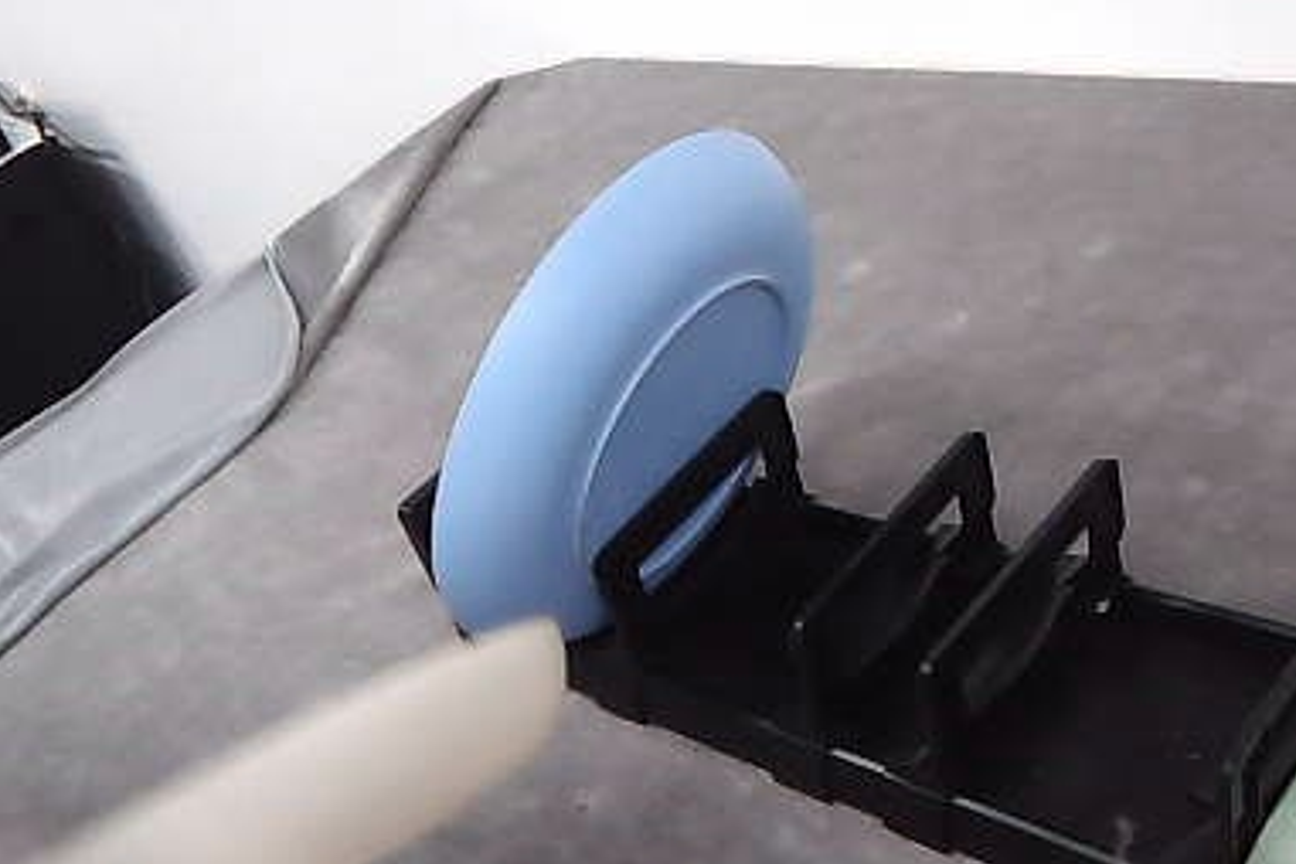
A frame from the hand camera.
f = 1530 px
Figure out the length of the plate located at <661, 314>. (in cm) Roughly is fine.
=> 18 cm
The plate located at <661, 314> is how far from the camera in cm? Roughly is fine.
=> 48 cm
